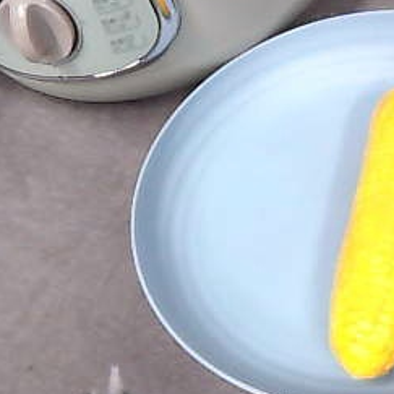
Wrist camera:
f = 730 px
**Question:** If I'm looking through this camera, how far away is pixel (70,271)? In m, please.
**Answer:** 0.371 m

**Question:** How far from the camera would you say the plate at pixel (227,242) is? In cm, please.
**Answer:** 35.3 cm

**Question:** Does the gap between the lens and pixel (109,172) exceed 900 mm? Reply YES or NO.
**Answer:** NO

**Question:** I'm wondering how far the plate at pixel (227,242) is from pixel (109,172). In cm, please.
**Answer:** 8.7 cm

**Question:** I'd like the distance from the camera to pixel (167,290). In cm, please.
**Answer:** 33.4 cm

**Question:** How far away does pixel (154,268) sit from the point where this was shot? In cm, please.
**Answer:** 33.9 cm

